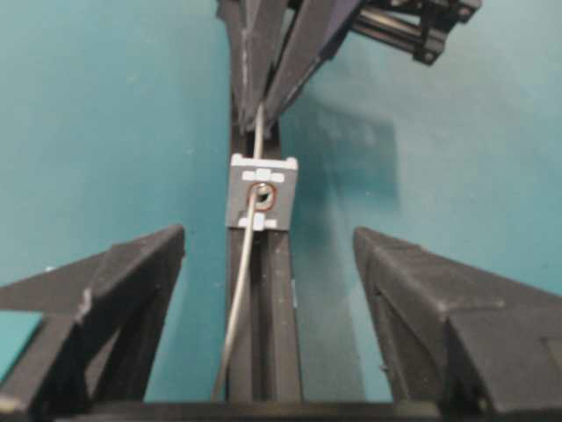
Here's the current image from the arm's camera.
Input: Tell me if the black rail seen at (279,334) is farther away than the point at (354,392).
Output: nope
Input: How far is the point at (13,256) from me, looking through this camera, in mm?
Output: Roughly 210 mm.
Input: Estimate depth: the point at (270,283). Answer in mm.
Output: The depth is 170 mm.
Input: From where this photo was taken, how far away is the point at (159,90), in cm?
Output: Close to 29.3 cm.
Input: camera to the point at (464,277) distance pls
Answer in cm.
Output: It's 9.5 cm away.
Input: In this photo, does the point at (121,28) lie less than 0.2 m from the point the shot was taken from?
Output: nope
